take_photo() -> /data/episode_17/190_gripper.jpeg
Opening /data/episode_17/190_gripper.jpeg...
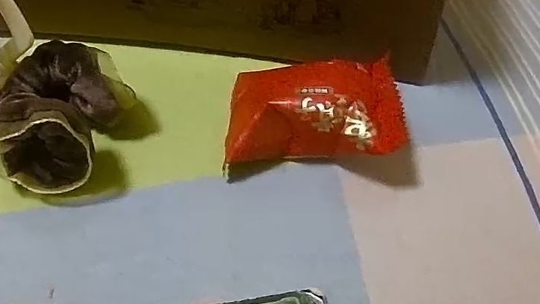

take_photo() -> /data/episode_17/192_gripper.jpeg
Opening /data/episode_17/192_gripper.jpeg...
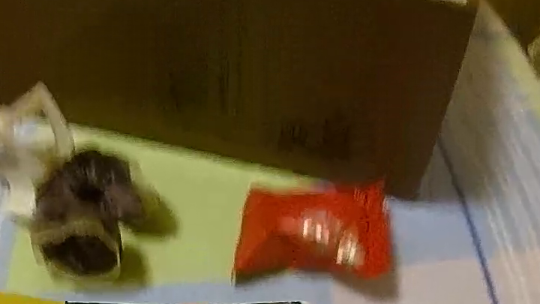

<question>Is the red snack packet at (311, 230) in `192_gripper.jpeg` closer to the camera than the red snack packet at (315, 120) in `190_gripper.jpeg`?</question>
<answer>No.</answer>
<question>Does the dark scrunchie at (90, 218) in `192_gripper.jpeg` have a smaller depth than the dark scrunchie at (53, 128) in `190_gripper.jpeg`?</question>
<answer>No.</answer>
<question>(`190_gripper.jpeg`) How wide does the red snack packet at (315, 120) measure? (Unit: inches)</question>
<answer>Around 1.4 inches.</answer>
